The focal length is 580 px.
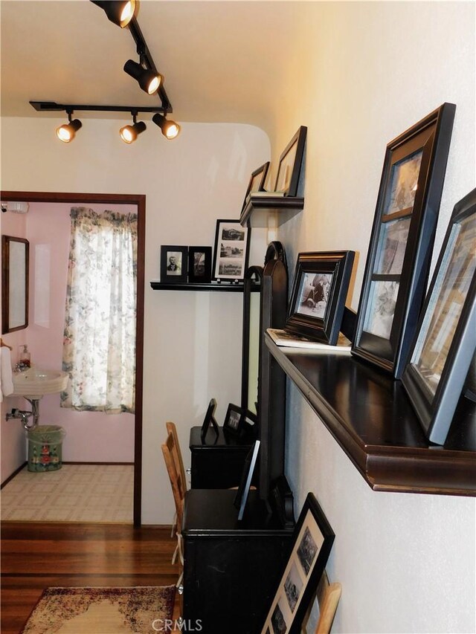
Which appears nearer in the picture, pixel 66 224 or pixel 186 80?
pixel 186 80

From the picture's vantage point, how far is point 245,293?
10.8ft

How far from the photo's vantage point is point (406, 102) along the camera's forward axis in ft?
3.30

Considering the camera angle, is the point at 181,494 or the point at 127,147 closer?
the point at 181,494

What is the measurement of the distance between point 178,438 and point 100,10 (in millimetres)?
2520

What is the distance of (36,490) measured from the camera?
4.42m

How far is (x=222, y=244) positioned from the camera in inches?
141

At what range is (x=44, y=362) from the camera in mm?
5066

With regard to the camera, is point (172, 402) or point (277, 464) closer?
point (277, 464)

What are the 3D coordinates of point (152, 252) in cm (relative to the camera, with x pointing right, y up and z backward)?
(-54, 41, -368)

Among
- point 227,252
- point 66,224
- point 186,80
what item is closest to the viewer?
point 186,80

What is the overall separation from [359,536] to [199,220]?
2.72m

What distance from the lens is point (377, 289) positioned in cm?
93

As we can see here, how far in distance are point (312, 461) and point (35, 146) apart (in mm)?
2796

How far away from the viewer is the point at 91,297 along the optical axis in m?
4.96

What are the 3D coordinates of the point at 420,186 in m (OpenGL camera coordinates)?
(0.25, 0.18, -0.81)

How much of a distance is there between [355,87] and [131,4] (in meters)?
0.70

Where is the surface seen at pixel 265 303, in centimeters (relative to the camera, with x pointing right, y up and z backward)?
(10, 5, -213)

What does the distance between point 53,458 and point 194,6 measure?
392cm

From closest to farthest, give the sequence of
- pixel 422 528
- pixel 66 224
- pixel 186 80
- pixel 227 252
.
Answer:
pixel 422 528
pixel 186 80
pixel 227 252
pixel 66 224

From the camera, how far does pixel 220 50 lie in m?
2.41

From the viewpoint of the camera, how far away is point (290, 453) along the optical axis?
87.9 inches

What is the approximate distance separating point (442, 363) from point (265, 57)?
85.4 inches
